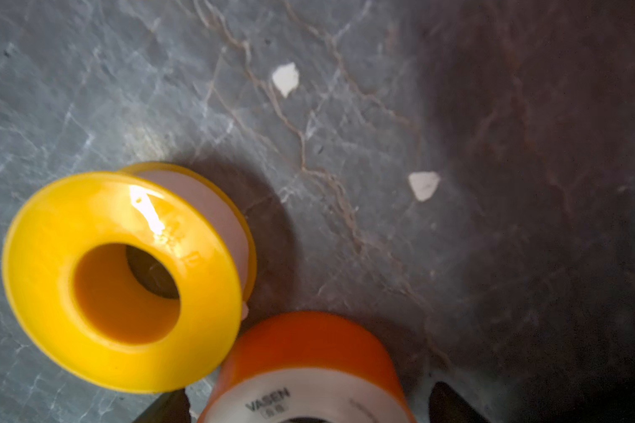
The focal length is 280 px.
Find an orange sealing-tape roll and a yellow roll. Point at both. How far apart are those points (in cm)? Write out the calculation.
Orange sealing-tape roll: pixel (339, 416), depth ≈ 8.3 cm
Yellow roll: pixel (138, 341), depth ≈ 7.6 cm
Gap across the image ≈ 6.0 cm
Depth gap = 8.3 − 7.6 = 0.7 cm
Distance = √(gap across the image² + depth gap²) = √(6.0² + 0.7²) = 6.0 cm
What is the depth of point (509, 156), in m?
0.081
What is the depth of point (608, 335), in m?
0.099
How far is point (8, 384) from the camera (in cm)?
11.2
